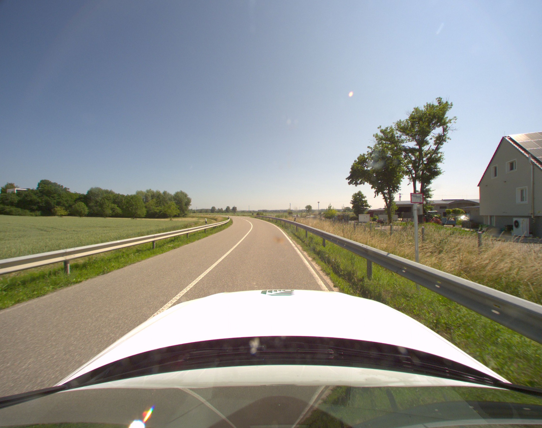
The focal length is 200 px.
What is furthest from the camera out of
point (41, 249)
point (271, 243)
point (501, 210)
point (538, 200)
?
point (501, 210)

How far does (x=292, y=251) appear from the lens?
803 cm

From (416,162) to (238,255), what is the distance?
108 ft

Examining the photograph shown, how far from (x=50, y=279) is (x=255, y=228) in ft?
56.1

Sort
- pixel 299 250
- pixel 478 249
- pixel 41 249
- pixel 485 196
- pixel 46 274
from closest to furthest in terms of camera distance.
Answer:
pixel 46 274 < pixel 478 249 < pixel 299 250 < pixel 41 249 < pixel 485 196

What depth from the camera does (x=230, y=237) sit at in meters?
14.2

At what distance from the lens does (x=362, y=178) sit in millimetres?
41907

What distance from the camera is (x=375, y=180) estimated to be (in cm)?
3544

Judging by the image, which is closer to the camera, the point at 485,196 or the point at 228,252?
the point at 228,252

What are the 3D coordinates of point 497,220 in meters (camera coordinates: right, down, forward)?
(26.63, 0.88, 24.22)

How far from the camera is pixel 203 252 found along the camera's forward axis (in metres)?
8.67

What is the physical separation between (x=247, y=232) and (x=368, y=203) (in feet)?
173

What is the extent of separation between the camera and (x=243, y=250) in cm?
864

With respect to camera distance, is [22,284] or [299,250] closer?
[22,284]

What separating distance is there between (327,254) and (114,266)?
23.2 ft

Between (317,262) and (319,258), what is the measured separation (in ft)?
1.65

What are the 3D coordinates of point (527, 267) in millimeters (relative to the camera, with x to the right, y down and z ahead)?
(5341, 1148, 4293)

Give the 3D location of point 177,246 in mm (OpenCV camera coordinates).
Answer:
(-5038, 1722, 10493)

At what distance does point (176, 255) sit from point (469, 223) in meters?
39.8

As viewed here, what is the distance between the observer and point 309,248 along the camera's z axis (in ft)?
28.2

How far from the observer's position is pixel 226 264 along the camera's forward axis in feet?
21.0

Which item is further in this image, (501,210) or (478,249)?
(501,210)

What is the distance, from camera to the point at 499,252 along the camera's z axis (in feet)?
16.9
